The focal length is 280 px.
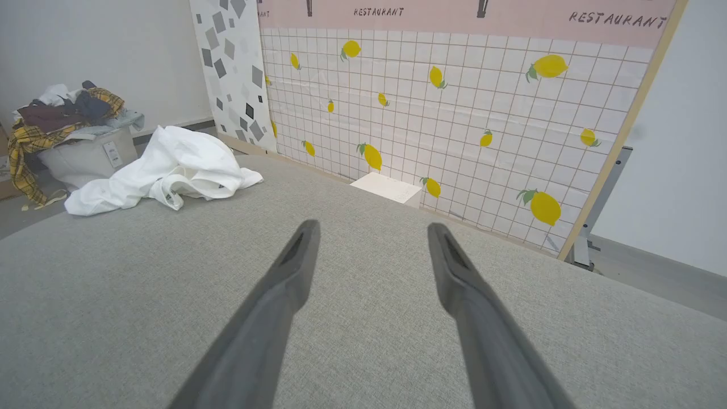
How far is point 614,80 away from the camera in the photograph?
598 mm

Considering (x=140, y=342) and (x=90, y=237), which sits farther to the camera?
(x=90, y=237)

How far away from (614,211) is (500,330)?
1081 millimetres

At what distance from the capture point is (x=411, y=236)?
1.279ft

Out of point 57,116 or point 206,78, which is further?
point 206,78

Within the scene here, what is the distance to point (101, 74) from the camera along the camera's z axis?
1.429 metres

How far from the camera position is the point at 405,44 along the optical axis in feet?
2.720

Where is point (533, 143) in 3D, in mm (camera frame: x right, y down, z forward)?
(453, -159, 742)

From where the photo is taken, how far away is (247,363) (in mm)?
64

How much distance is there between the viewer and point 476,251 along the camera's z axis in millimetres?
366

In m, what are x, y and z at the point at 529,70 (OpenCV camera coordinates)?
(0.410, -0.329, 0.684)

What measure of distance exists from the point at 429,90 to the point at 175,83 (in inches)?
66.32

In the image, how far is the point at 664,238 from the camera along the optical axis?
0.796 metres

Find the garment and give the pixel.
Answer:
(170, 170)

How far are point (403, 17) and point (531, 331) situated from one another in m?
0.854

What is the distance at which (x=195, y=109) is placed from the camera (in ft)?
6.130

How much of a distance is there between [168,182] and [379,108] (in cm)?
72.9

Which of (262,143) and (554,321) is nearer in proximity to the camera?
(554,321)
